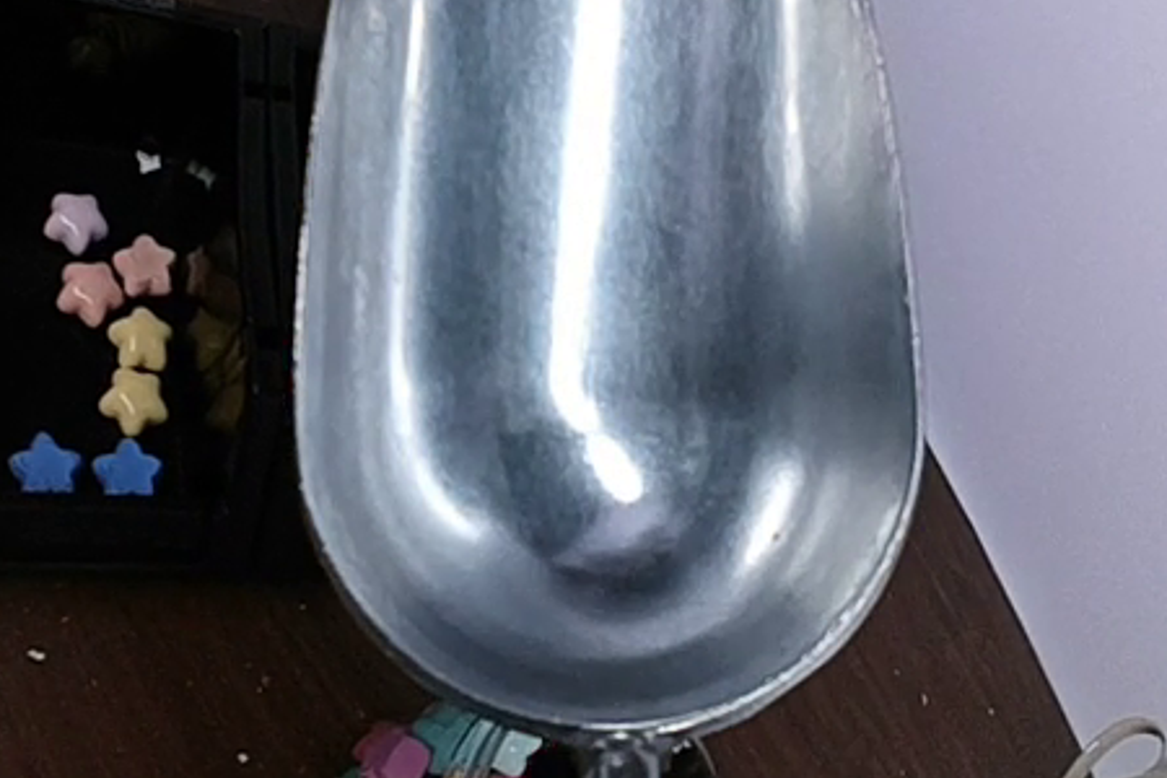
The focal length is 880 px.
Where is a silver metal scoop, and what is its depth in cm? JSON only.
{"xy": [608, 343], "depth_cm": 10.5}
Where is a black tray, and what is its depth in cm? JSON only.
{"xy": [37, 79], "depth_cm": 25.0}
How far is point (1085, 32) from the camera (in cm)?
49.4
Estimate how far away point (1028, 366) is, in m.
0.571
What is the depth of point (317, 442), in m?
0.080
